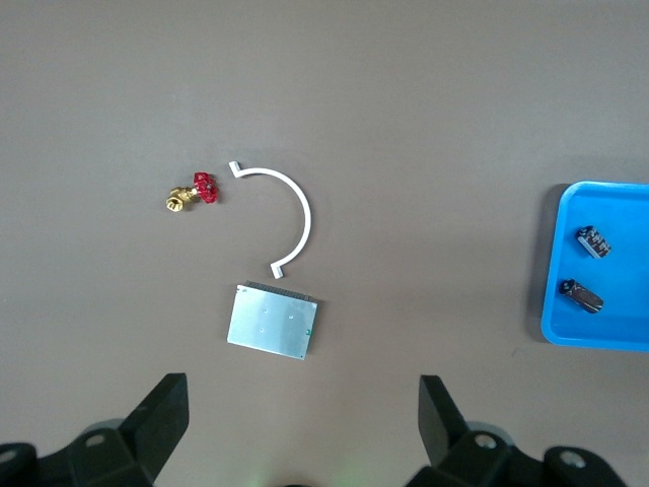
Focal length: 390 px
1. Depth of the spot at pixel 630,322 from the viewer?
Approx. 64.7 centimetres.
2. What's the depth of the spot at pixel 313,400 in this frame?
Approx. 68.6 centimetres.
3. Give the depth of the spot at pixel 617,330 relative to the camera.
Approx. 64.8 centimetres.
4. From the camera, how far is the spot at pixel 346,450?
Approx. 69.7 centimetres.
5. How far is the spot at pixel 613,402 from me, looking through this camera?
Approx. 67.2 centimetres.
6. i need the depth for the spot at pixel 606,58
Approx. 59.5 centimetres.
